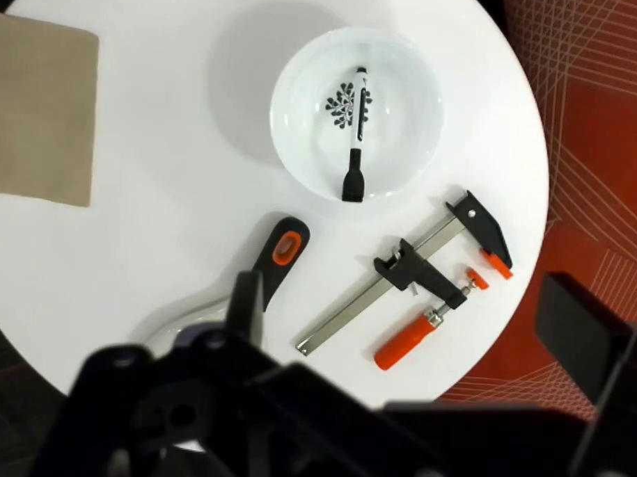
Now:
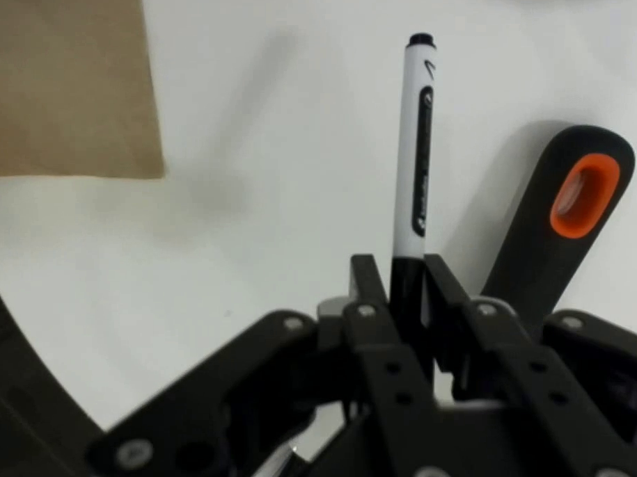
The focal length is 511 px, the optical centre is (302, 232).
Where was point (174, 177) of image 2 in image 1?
[93, 208]
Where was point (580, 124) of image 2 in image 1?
[292, 215]
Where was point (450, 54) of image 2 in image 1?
[239, 177]
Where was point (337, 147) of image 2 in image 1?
[183, 207]
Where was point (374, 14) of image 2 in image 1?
[206, 154]
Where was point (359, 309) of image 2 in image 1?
on the gripper
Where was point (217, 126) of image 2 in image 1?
[122, 188]
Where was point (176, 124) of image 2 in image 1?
[100, 183]
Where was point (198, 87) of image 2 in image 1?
[115, 168]
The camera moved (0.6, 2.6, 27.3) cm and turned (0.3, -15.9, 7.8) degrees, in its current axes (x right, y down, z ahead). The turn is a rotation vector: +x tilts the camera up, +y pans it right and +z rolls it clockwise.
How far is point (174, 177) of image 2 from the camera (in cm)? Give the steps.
In image 1: (93, 208)
Lens distortion: small
Without the rotation = (93, 208) rotated by (-0.3, 15.9, -7.8) degrees = (244, 230)
Parallax in x = 244 − 174 = 70 px
Pixels from centre = 244 − 302 = -58 px
Depth = (focal length × move right − pixels from centre × move ahead) / parallax = (511 × 0.6 − (-58) × 27.3) / 70 = (306.6 − (-1583.4)) / 70 = 1890 / 70 = 27.0 cm
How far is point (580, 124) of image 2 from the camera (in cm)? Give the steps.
In image 1: (292, 215)
Lens distortion: small
Without the rotation = (292, 215) rotated by (-0.3, 15.9, -7.8) degrees = (434, 209)
Parallax in x = 434 − 580 = -146 px
Pixels from centre = 434 − 302 = 132 px
Depth = (focal length × move right − pixels from centre × move ahead) / parallax = (511 × 0.6 − 132 × 27.3) / (-146) = (306.6 − 3603.6) / (-146) = -3297 / (-146) = 22.6 cm
